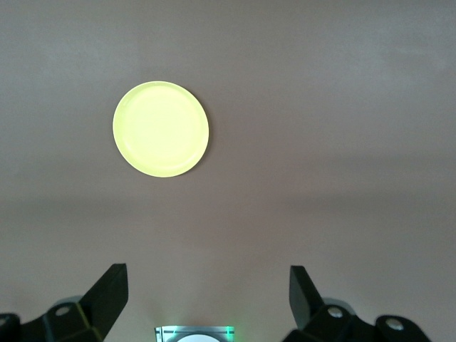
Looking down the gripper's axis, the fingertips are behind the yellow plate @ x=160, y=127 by 15.7 inches.
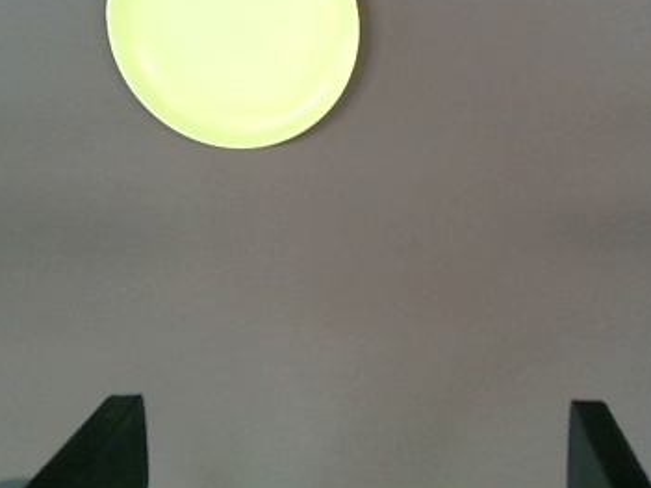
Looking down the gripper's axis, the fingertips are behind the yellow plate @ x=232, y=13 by 15.5 inches.
